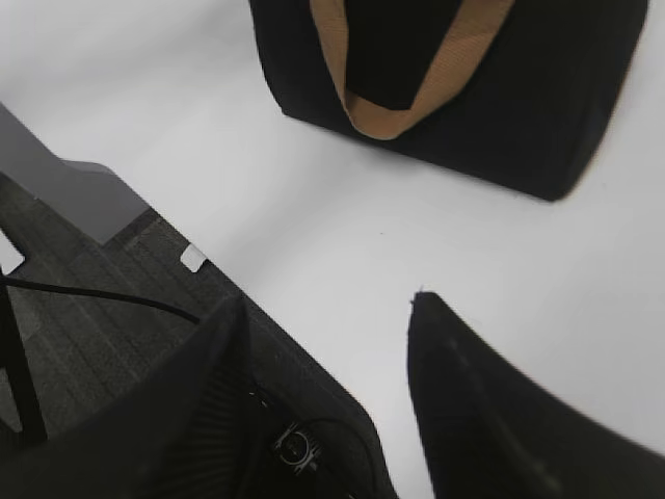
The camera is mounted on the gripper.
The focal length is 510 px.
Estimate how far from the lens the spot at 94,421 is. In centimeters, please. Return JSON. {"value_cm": 7.2}
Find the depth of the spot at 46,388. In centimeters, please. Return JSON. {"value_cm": 114.1}
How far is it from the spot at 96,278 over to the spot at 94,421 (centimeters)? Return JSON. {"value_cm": 129.5}
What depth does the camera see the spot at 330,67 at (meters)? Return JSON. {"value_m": 0.357}
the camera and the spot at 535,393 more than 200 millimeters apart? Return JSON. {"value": false}
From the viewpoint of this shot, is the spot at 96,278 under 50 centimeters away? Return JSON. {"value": false}
